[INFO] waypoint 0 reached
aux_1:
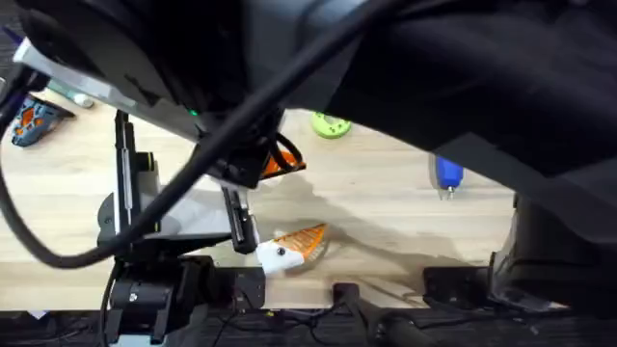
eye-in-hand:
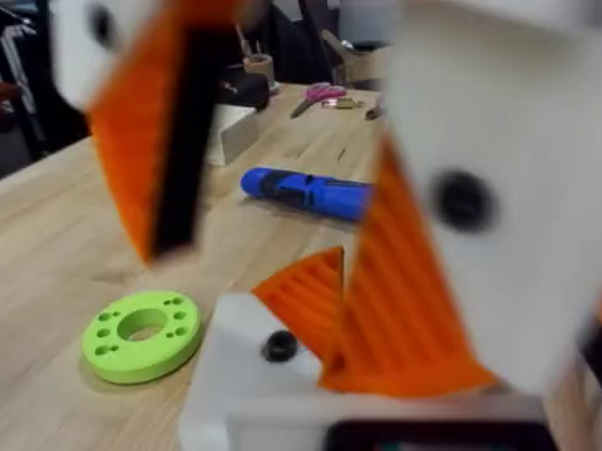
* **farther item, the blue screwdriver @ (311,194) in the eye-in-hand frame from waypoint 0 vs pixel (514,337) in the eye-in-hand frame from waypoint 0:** the blue screwdriver @ (311,194) in the eye-in-hand frame from waypoint 0
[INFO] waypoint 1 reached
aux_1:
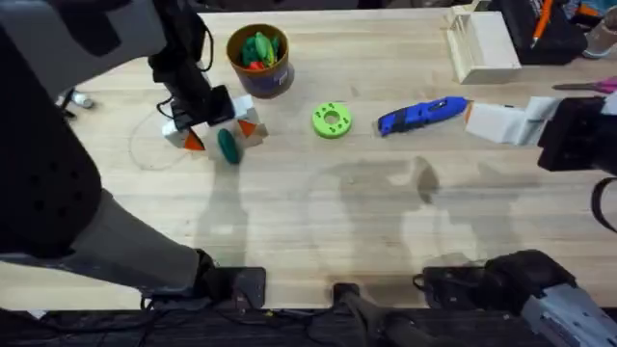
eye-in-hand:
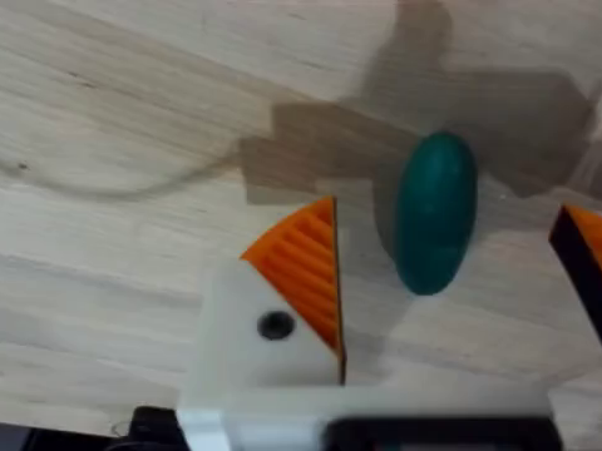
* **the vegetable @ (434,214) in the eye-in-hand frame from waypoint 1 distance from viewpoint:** 0.168 m
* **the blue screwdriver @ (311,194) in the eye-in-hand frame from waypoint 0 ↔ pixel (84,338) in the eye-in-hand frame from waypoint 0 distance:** 0.270 m
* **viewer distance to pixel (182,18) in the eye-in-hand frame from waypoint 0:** 0.095 m
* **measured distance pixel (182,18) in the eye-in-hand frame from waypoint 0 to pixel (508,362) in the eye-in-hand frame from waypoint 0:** 0.095 m
